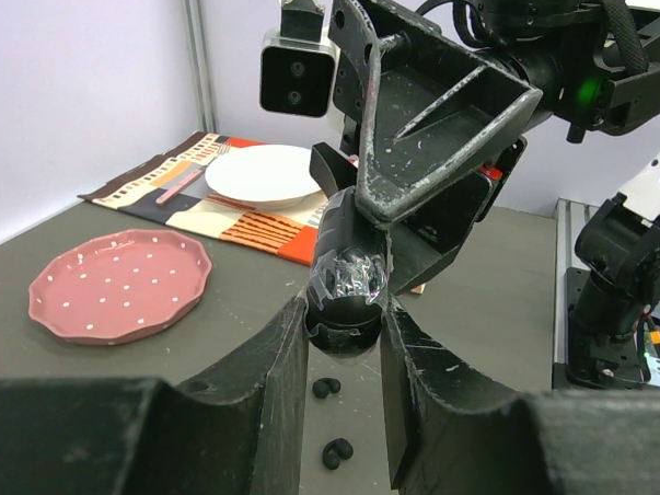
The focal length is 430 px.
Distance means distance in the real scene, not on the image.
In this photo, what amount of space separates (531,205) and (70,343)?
735 mm

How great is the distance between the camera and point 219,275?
0.547 meters

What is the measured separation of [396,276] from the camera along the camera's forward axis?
0.184m

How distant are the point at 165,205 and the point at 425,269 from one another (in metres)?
0.576

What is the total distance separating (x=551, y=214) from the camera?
2.491ft

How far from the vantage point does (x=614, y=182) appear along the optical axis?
27.29 inches

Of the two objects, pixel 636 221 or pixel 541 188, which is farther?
pixel 541 188

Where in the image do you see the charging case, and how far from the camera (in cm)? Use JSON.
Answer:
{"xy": [347, 307], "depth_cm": 11.7}

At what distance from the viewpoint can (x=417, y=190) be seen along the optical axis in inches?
5.17

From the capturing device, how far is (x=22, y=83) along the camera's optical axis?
59.0 cm

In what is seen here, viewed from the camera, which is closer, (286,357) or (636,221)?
(286,357)

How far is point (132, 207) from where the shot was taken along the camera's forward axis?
67.1 cm

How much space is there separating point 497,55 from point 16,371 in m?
0.493

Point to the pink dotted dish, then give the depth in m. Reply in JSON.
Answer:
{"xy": [117, 286], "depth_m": 0.510}

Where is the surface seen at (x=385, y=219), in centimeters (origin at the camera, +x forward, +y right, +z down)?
(12.5, 1.6, -0.8)

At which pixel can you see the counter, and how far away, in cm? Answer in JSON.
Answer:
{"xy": [238, 275], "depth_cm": 54.8}

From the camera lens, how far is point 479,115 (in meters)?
0.163

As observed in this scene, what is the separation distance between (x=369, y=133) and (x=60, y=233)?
0.610 metres

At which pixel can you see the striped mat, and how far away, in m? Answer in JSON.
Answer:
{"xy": [139, 183], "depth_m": 0.738}

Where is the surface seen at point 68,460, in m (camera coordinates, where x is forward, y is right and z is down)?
(0.031, -0.019, 0.015)

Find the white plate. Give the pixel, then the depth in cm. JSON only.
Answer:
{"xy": [265, 172], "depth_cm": 74.4}

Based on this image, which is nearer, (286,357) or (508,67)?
(286,357)
